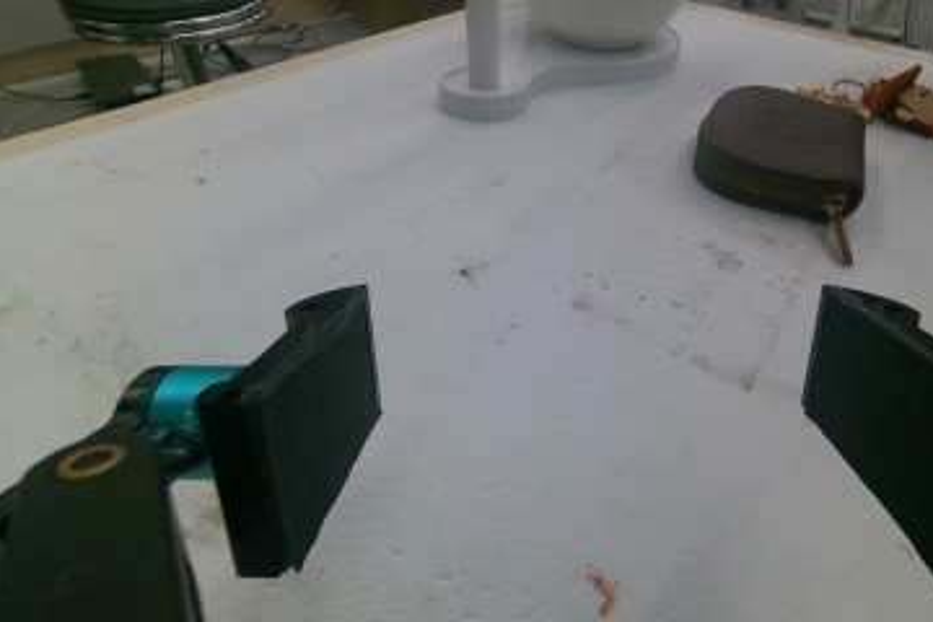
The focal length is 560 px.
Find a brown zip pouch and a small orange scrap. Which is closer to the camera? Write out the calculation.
Brown zip pouch: at (781, 154), depth ≈ 28.3 cm
Small orange scrap: at (597, 579), depth ≈ 14.6 cm
Compare the depths: 14.6 < 28.3
Answer: small orange scrap
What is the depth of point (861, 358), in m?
0.091
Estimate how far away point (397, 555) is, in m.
0.147
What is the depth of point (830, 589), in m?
0.147
